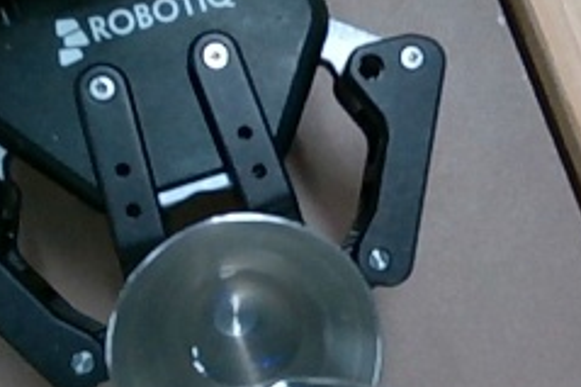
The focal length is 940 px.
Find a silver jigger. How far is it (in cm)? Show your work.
Location: (246, 298)
Edge pixels: (107, 346), (366, 282)
Apparent span = √((366 - 107)² + (346 - 282)²) = 267 px
True span ≈ 4.9 cm
Distance from the camera = focal length × true span / apparent span = 940 × 4.9 / 267 = 17.3 cm
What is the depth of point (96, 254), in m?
0.284
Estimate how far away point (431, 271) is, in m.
0.291
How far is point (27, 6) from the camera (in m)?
0.181
